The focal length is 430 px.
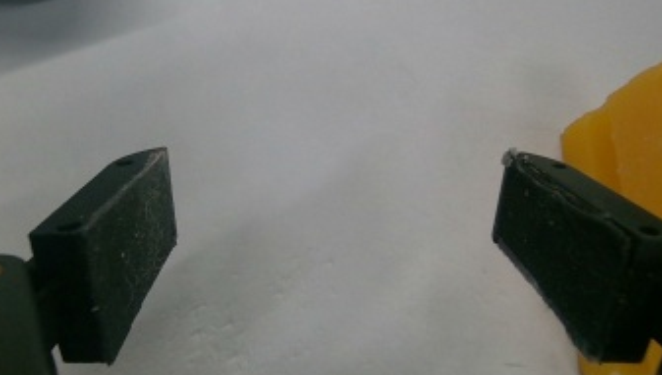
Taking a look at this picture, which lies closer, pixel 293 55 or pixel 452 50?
pixel 293 55

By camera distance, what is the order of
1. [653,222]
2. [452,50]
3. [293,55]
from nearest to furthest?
[653,222], [293,55], [452,50]

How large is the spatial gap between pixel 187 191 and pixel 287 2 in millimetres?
102

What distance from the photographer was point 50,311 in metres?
0.066

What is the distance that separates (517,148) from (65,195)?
6.72 inches

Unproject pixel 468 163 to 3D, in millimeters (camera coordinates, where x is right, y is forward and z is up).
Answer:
(54, 173, 9)

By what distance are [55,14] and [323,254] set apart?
135 millimetres

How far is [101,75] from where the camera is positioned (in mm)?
148

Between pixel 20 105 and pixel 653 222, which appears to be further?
pixel 20 105

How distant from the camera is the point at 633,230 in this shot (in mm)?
72

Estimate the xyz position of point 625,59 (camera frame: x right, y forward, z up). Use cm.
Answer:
(15.6, 23.3, 6.8)

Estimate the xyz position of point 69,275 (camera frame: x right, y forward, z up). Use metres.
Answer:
(-0.043, 0.068, -0.015)

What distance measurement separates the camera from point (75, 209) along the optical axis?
0.237ft

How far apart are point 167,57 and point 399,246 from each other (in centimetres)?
11.1

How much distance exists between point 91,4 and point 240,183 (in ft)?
0.319

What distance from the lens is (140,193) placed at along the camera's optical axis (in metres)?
0.086

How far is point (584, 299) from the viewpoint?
0.260 ft

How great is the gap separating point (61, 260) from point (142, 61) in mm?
109

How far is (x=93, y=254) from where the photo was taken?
69 mm

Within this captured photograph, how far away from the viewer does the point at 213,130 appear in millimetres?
149

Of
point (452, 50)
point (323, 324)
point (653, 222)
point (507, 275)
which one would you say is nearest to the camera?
point (653, 222)

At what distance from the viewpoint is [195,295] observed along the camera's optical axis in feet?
0.400
